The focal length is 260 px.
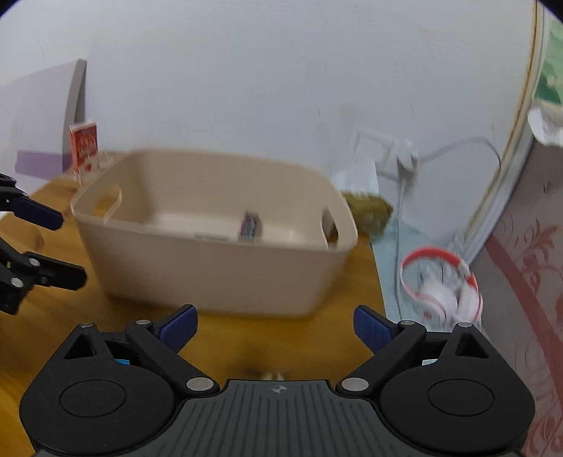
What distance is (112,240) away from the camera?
0.644 ft

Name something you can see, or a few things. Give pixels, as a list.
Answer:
- white cable (402, 196)

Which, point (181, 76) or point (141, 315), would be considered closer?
point (141, 315)

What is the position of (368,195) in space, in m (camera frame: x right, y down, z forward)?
(0.173, -0.098, 0.472)

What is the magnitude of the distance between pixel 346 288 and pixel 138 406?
34.2cm

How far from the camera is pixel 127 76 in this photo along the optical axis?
1.619ft

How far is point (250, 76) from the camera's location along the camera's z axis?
1.570ft

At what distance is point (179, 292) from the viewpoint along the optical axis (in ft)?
0.804

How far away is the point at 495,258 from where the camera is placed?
480mm

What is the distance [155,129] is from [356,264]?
1.891ft

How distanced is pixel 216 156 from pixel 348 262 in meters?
0.258

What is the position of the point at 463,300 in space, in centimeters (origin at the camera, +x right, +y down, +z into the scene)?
(34.0, 9.7, 38.6)

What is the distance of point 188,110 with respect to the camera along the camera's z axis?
540 mm

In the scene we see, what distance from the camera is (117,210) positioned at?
0.303m

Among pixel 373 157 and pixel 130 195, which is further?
pixel 373 157

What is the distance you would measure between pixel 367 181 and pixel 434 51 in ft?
1.142

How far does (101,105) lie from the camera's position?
54.5 cm

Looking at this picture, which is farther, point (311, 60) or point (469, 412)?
point (311, 60)
